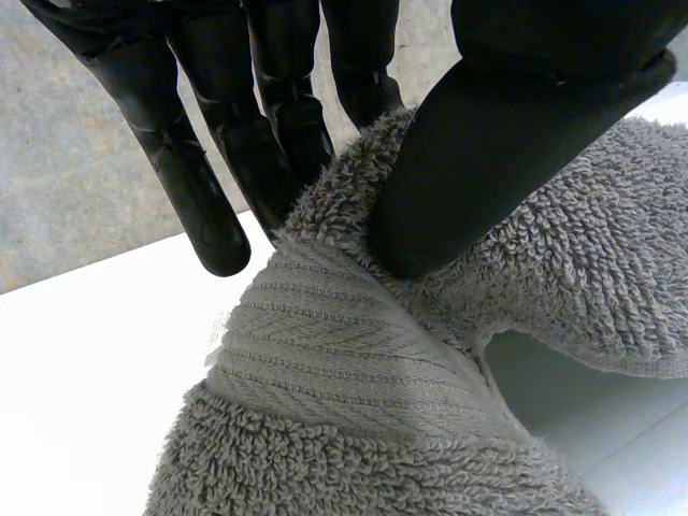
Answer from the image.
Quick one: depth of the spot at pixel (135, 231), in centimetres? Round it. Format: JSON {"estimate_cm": 58}
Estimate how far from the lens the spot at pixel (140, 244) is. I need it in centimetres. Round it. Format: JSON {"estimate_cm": 58}
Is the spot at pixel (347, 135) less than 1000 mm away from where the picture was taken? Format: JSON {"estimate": true}
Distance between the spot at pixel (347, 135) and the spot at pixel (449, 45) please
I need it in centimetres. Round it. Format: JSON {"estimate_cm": 22}
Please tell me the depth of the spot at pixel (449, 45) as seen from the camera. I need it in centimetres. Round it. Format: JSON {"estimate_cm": 67}
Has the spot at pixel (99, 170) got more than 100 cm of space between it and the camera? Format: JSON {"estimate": false}
